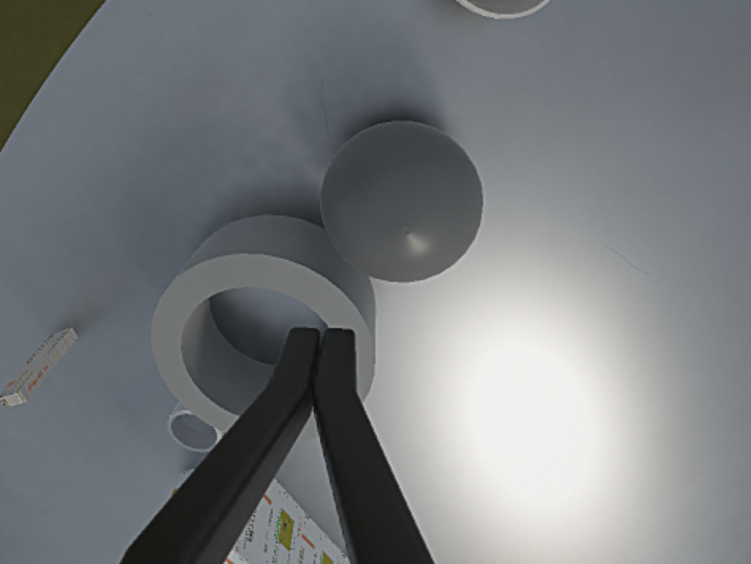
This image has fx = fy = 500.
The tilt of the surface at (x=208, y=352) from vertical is 0 degrees.
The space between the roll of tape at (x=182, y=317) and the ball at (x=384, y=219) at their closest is 0.3 inches.
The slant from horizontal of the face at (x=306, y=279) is 1 degree.
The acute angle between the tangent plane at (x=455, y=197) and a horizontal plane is 39 degrees.
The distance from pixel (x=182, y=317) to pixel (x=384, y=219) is 4.1 inches.
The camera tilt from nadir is 27 degrees.
